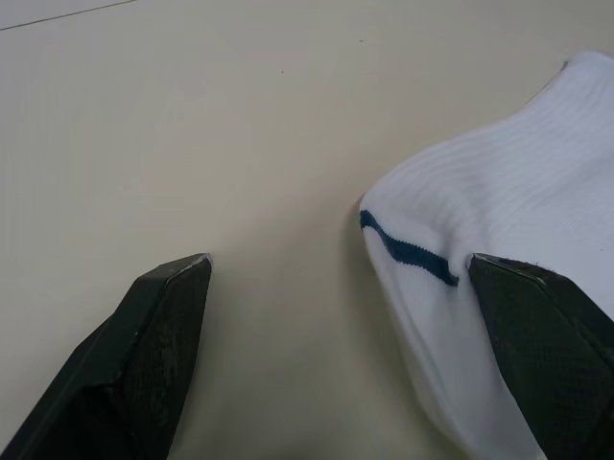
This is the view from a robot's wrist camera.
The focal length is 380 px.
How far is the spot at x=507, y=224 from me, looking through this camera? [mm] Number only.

114

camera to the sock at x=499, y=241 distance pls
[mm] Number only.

109

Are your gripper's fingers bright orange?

No, they're dark.

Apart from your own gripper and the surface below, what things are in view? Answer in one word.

Sock

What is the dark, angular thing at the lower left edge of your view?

One of your gripper's fingers.

